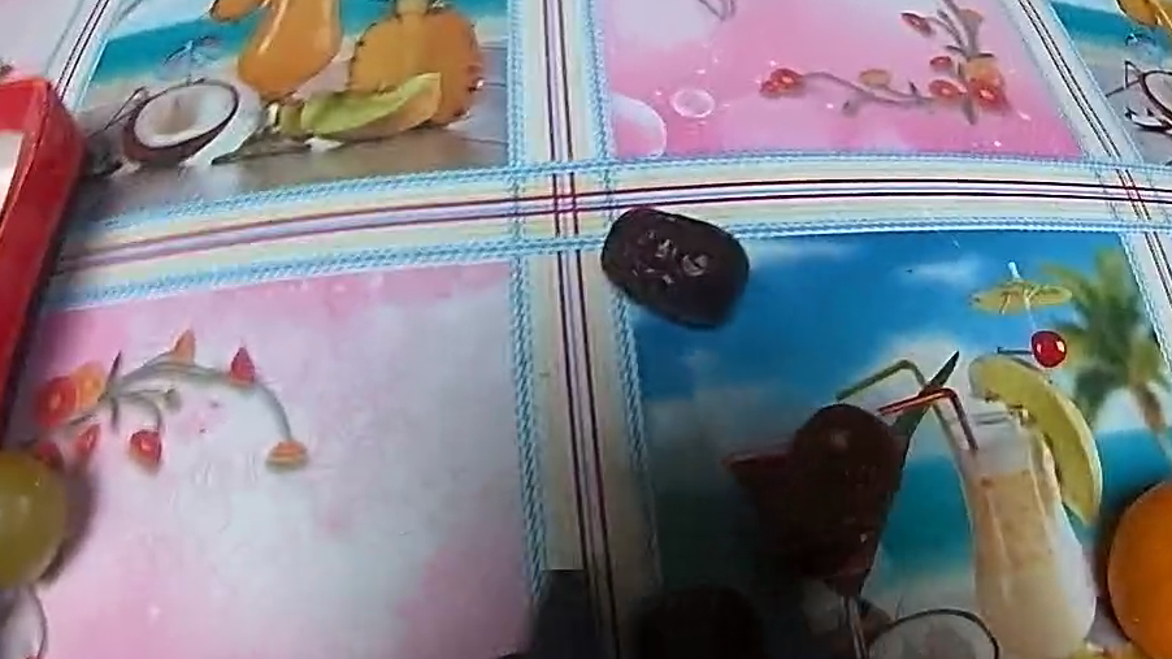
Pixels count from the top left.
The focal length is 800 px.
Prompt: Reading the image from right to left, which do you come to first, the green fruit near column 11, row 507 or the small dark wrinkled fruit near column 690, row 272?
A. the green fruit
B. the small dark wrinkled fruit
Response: B. the small dark wrinkled fruit

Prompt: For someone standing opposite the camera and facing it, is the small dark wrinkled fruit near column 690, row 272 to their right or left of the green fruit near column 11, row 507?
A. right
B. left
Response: B. left

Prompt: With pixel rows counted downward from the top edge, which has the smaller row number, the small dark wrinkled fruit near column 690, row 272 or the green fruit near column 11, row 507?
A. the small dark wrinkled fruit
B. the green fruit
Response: A. the small dark wrinkled fruit

